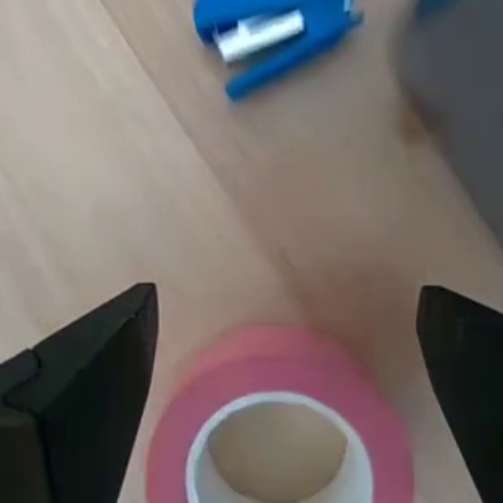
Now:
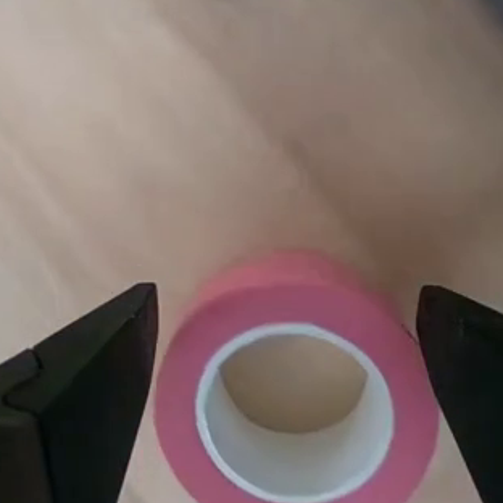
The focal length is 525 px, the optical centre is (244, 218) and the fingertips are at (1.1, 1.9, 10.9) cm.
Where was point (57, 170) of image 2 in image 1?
[61, 244]
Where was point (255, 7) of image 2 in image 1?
[266, 134]
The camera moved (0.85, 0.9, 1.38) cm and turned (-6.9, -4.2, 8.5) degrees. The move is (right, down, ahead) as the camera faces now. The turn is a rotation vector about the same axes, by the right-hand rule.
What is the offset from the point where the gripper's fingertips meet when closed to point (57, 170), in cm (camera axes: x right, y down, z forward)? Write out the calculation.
Same point in image 1: (61, 244)
Lens distortion: small
Corrected for the turn = (61, 244) rotated by (6.9, 4.2, -8.5) degrees = (104, 204)
Shift in x = 104 - 57 = 47 px
Pixels from centre = 104 - 244 = -140 px
Depth = (focal length × move right - pixels from centre × move ahead) / shift = (525 × 0.85 - (-140) × 1.38) / 47 = (446.25 - (-193.2)) / 47 = 639.45 / 47 = 13.6 cm
Right of the camera = (x - centre x) × depth / focal length = (57 - 244) × 13.6 / 525 = -4.8 cm
Down from the camera = (y - centre y) × depth / focal length = (170 - 218) × 13.6 / 525 = -1.2 cm
From the fingertips = (right, down, depth) - fingertips = (-4.8, -1.2, 13.6) - (1.1, 1.9, 10.9) = (-5.9, -3.1, 2.7) cm
Between the fingers? no
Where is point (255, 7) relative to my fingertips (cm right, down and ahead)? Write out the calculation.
Same point in image 1: (266, 134)
Lens distortion: small
Corrected for the turn = (266, 134) rotated by (6.9, 4.2, -8.5) degrees = (288, 62)
Shift in y = 62 - 7 = 55 px
Pixels from centre = 62 - 218 = -156 px
Depth = (focal length × move down - pixels from centre × move ahead) / shift = (525 × 0.9 - (-156) × 1.38) / 55 = (472.5 - (-215.28)) / 55 = 687.78 / 55 = 12.5 cm
Right of the camera = (x - centre x) × depth / focal length = (255 - 244) × 12.5 / 525 = 0.3 cm
Down from the camera = (y - centre y) × depth / focal length = (7 - 218) × 12.5 / 525 = -5.0 cm
From the fingertips = (right, down, depth) - fingertips = (0.3, -5.0, 12.5) - (1.1, 1.9, 10.9) = (-0.8, -6.9, 1.6) cm
Between the fingers? no
